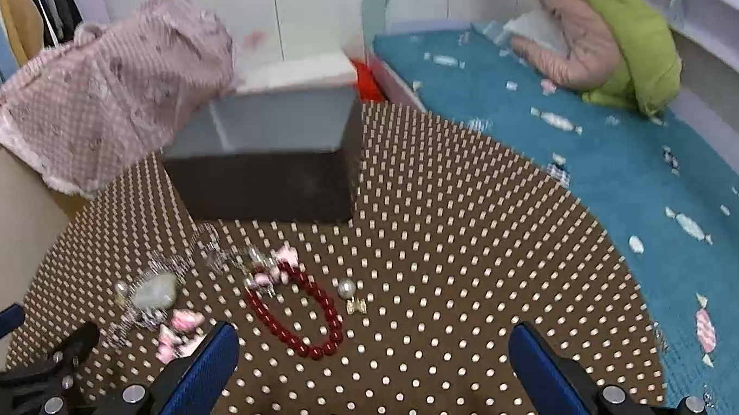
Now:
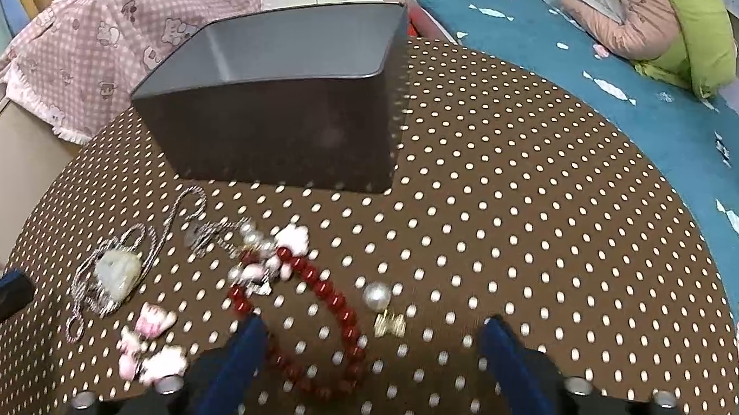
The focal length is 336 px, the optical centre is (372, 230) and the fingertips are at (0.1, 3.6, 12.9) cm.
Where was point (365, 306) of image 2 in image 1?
[339, 296]
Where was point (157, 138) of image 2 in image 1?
[176, 190]
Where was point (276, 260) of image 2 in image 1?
[277, 271]
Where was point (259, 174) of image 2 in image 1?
[255, 214]
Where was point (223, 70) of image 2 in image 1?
[225, 142]
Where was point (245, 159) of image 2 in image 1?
[244, 204]
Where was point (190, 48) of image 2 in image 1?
[197, 122]
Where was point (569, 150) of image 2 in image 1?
[498, 187]
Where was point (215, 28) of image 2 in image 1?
[215, 108]
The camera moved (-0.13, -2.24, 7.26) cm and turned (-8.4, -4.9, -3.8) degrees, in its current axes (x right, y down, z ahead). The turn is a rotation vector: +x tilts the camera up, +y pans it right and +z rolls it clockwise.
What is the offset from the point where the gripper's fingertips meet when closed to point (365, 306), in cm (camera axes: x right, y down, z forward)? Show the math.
Same point in image 1: (339, 296)
Lens distortion: small
With the camera's turn undone = (339, 296) rotated by (8.4, 4.9, 3.8) degrees = (366, 244)
Parallax in y = 244 - 306 = -62 px
Pixels from centre = 244 - 230 = 14 px
Depth = (focal length * move down - pixels from centre * move ahead) / parallax = (336 * (-2.24) - 14 * 7.26) / (-62) = (-752.64 - 101.64) / (-62) = -854.28 / (-62) = 13.8 cm
Right of the camera = (x - centre x) * depth / focal length = (365 - 372) * 13.8 / 336 = -0.3 cm
Down from the camera = (y - centre y) * depth / focal length = (306 - 230) * 13.8 / 336 = 3.1 cm
From the fingertips = (right, down, depth) - fingertips = (-0.3, 3.1, 13.8) - (0.1, 3.6, 12.9) = (-0.4, -0.5, 0.9) cm
Would closing now pinch that exact spot? maybe
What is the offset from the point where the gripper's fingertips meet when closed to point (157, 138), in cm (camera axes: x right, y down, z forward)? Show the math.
Same point in image 1: (176, 190)
Lens distortion: too large to triangulate
Estimated depth ≈ 16.2 cm
Right of the camera ≈ -12.6 cm
Down from the camera ≈ -5.4 cm
From the fingertips = (right, down, depth) - fingertips = (-12.6, -5.4, 16.2) - (0.1, 3.6, 12.9) = (-12.7, -9.0, 3.3) cm
Would closing now pinch that exact spot? no
